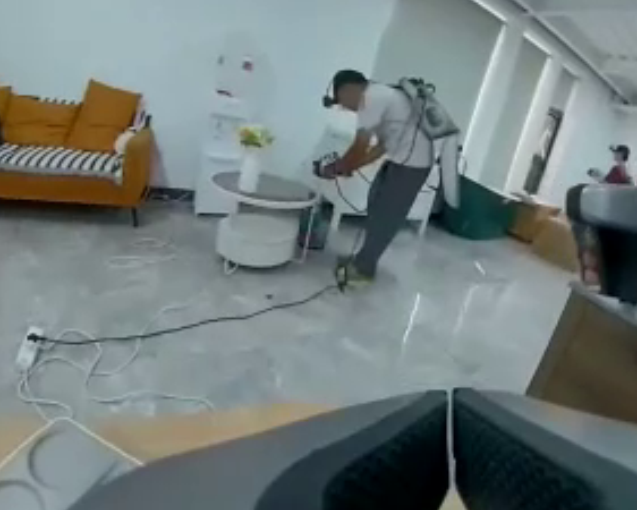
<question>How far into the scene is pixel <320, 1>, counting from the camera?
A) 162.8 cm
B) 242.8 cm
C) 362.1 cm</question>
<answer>B)</answer>
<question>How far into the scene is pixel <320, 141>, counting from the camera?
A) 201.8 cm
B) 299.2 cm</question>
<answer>B)</answer>
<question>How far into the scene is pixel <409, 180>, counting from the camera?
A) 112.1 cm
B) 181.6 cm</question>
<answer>B)</answer>
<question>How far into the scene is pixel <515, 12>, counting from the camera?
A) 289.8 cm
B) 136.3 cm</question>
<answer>A)</answer>
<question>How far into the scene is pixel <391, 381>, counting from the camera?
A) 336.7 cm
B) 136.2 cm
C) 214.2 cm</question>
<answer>B)</answer>
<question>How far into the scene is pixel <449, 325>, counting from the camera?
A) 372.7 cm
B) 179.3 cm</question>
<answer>B)</answer>
